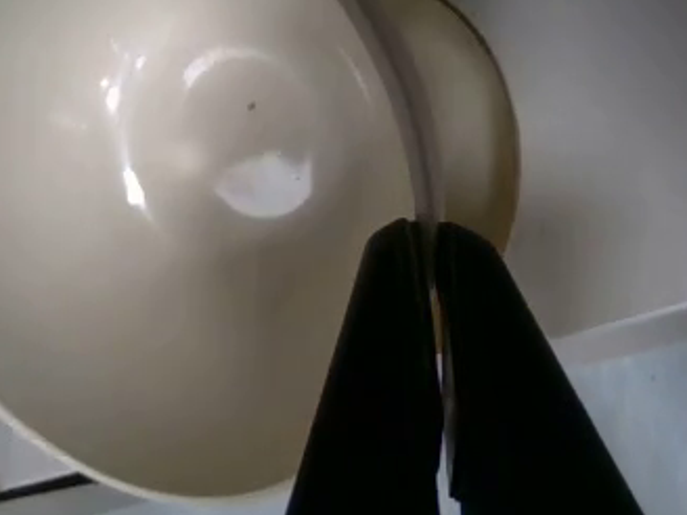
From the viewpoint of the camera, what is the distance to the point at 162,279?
0.23m

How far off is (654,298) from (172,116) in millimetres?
161

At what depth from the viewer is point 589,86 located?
228 mm

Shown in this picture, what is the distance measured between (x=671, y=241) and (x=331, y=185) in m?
0.11

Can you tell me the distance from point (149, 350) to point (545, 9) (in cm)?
17.8

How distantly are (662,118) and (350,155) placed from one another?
0.335 ft

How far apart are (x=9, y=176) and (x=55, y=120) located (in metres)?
0.02

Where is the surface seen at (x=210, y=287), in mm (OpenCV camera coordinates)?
(-43, 10, 227)

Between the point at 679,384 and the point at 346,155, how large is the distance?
48.4 centimetres

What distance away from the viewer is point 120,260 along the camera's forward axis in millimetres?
226

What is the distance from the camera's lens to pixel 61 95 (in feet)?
0.69

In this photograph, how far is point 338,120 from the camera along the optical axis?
0.652 ft

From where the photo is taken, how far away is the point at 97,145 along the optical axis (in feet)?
0.72

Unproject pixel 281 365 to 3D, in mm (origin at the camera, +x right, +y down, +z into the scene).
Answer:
(-18, 32, 207)

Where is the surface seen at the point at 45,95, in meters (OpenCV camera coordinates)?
(-0.088, -0.048, 0.209)

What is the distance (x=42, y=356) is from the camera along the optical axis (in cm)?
21.3

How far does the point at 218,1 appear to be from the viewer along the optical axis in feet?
0.63

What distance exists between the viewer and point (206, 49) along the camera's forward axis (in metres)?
0.21
